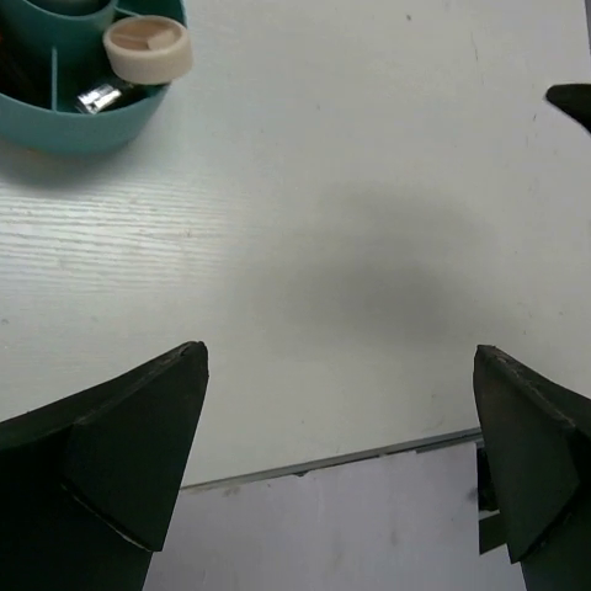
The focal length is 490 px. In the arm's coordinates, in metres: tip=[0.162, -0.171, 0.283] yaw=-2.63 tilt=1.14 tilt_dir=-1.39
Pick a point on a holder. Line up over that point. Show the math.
Holder: at (75, 117)
Spot straight below the gripper: (143, 363)
Gap right in the image ~ -0.066 m
Gap up in the image ~ 0.139 m
Image right, in the arm's axes = (cos(yaw), sin(yaw)) = (cos(-2.63), sin(-2.63)) = (-0.872, -0.490)
Image up, in the arm's axes = (-sin(yaw), cos(yaw)) = (0.490, -0.872)
Move = gap right * image right + gap up * image up = -0.066 * (-0.872, -0.490) + 0.139 * (0.490, -0.872) = (0.126, -0.089) m
Target = tip + move = (0.162, -0.171) + (0.126, -0.089) = (0.288, -0.260) m
Length of the move = sqrt(0.126**2 + (-0.089)**2) = 0.154 m
Lined up before moving (within 0.02 m)? 0.154 >= 0.02, so no
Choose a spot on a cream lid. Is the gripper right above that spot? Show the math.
Cream lid: at (147, 47)
Spot straight below the gripper: (143, 363)
Gap right in the image ~ -0.035 m
Gap up in the image ~ 0.185 m
Image right, in the arm's axes = (cos(yaw), sin(yaw)) = (cos(-2.63), sin(-2.63)) = (-0.872, -0.490)
Image up, in the arm's axes = (-sin(yaw), cos(yaw)) = (0.490, -0.872)
Move = gap right * image right + gap up * image up = -0.035 * (-0.872, -0.490) + 0.185 * (0.490, -0.872) = (0.121, -0.144) m
Target = tip + move = (0.162, -0.171) + (0.121, -0.144) = (0.283, -0.315) m
Length of the move = sqrt(0.121**2 + (-0.144)**2) = 0.188 m
Lined up (within 0.02 m)? 0.188 >= 0.02, so no
